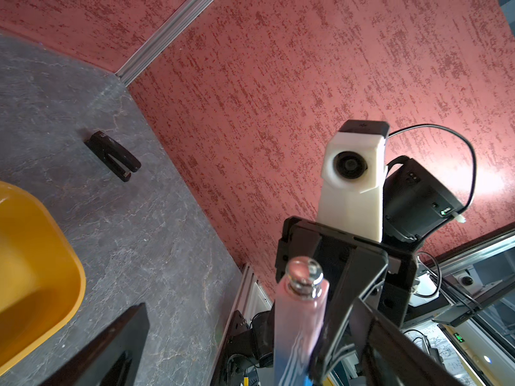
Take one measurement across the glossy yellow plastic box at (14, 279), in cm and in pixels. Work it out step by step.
Real size: about 16.4 cm
Edges: (14, 186), (14, 364)
Size in the image = 364 - 186 = 178 px
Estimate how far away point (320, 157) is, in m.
0.687
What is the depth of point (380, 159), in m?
0.138
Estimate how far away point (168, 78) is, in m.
0.717
